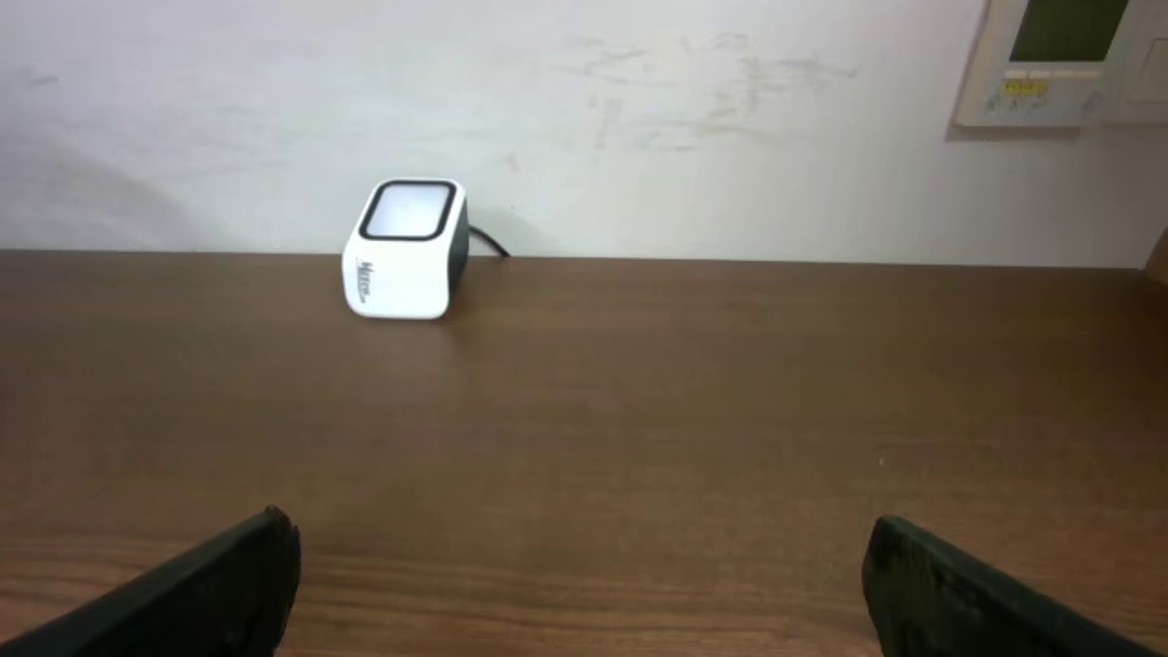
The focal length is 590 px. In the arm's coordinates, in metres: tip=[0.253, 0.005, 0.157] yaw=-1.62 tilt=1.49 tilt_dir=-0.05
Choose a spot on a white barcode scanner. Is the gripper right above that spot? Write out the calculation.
White barcode scanner: pixel (407, 249)
Going straight down, the gripper lands: below the image
Gap right in the image ≈ -0.145 m
Gap up in the image ≈ 0.390 m
Image right, in the arm's axes = (cos(yaw), sin(yaw)) = (cos(-1.62), sin(-1.62)) = (-0.049, -0.999)
Image up, in the arm's axes = (-sin(yaw), cos(yaw)) = (0.999, -0.049)
Move = gap right × image right + gap up × image up = -0.145 × (-0.049, -0.999) + 0.390 × (0.999, -0.049) = (0.397, 0.126) m
Target = tip + move = (0.253, 0.005) + (0.397, 0.126) = (0.650, 0.131) m
Distance to move = √(0.397² + 0.126²) = 0.417 m
Lined up (within 0.02 m)? 0.417 ≥ 0.02, so no
